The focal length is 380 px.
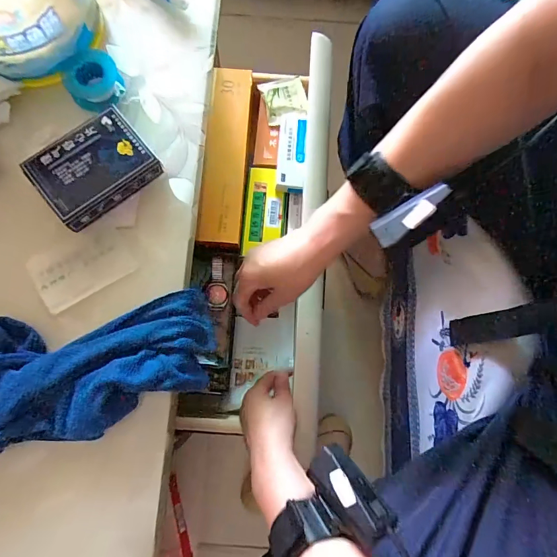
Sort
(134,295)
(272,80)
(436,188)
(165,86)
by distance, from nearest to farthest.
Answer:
(436,188) < (134,295) < (165,86) < (272,80)

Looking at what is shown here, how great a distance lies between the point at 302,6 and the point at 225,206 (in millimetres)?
720

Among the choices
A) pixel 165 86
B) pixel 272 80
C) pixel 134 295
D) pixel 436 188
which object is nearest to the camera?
pixel 436 188

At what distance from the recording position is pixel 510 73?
0.269m

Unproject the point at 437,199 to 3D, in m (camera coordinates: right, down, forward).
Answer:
(0.126, -0.063, 0.303)

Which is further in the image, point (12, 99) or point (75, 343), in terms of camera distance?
point (12, 99)

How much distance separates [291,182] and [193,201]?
0.703 feet

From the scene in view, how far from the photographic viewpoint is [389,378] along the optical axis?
66.3cm

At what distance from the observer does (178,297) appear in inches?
13.14

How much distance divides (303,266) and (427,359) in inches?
10.34

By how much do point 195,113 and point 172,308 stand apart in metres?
0.194

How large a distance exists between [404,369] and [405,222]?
35.9 centimetres

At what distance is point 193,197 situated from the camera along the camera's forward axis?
1.177ft

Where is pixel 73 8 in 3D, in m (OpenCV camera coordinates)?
(-0.184, -0.242, 0.328)

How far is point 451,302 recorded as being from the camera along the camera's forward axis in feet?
1.561

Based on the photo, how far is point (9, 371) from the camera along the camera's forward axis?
296mm

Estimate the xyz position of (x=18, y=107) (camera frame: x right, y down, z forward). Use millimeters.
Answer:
(-257, -169, 360)

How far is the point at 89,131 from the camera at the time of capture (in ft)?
1.080

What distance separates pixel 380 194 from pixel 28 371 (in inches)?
12.98

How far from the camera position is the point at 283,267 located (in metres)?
0.382

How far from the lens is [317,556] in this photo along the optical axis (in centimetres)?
26.8

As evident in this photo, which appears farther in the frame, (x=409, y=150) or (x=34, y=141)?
(x=34, y=141)
